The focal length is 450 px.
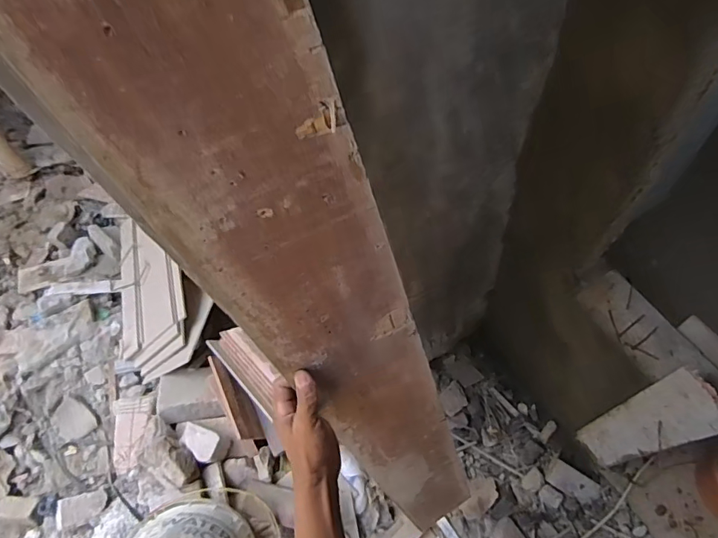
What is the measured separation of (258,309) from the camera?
46.5cm

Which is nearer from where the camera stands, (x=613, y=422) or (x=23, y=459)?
(x=613, y=422)

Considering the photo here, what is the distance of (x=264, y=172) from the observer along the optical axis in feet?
1.210

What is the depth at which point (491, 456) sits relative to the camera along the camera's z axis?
4.766 feet

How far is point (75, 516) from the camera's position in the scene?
4.561ft

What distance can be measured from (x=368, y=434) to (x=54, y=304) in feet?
4.885

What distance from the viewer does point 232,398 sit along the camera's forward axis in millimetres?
1347

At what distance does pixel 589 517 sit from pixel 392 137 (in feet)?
4.431

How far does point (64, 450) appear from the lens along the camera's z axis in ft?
5.368

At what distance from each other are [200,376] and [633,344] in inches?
47.63

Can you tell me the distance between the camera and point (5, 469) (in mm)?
1717

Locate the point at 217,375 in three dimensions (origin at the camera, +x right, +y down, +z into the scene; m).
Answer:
(-0.407, 0.310, 1.366)

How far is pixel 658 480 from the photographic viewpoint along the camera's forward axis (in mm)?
1275

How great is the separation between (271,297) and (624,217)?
70.4cm

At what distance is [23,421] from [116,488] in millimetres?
545

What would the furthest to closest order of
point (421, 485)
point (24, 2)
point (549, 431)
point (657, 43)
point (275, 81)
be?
point (549, 431) → point (421, 485) → point (657, 43) → point (275, 81) → point (24, 2)

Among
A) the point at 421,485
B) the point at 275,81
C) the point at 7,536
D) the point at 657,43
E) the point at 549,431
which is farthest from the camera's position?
the point at 7,536

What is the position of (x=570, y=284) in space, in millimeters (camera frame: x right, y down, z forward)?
(478, 36, 978)

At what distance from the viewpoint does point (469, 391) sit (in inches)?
60.11

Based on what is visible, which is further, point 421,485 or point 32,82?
point 421,485

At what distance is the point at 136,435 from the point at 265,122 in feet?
4.328

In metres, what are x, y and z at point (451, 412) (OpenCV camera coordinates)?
(0.315, 0.482, 1.494)
